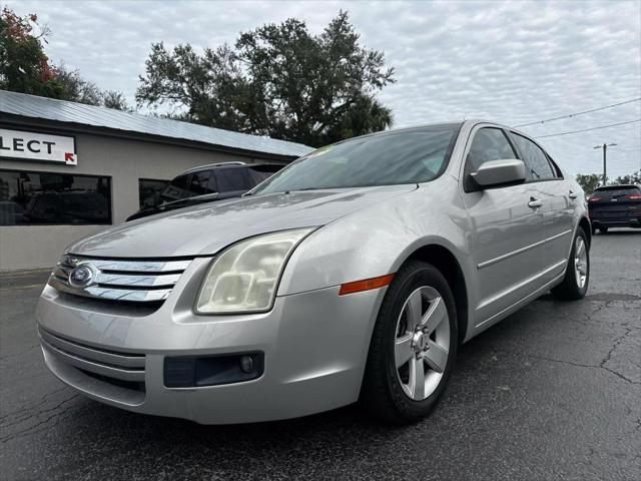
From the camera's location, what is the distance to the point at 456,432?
2.03m

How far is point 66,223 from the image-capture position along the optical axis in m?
9.70

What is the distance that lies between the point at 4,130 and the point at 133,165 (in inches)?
108

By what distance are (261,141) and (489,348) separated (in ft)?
49.9

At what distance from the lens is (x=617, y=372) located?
2.68 meters

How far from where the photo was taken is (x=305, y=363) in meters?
1.70

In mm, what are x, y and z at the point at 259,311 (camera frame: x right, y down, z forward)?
(-221, 258, 1639)

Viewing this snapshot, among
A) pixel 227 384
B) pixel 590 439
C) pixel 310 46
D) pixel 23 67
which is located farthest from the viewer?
pixel 310 46

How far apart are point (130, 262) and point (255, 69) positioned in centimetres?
3689

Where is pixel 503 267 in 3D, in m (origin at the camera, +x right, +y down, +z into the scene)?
(1.12, 0.16, 2.76)

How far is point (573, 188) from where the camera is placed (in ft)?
14.0

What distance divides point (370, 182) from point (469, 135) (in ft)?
2.65

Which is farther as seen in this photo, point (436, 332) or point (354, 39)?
point (354, 39)

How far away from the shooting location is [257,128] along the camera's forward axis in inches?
1366

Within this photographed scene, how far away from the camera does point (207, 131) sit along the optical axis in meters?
15.6

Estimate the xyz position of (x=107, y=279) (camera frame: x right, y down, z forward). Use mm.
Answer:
(-881, 160, 1857)

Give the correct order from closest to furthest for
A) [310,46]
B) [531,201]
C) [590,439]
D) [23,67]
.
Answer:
1. [590,439]
2. [531,201]
3. [23,67]
4. [310,46]

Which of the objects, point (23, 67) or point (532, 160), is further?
point (23, 67)

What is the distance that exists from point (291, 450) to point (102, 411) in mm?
1103

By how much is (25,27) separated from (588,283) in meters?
25.5

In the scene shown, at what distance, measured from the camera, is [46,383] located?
2822 millimetres

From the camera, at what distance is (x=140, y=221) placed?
237cm

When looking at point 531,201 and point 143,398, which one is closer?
point 143,398
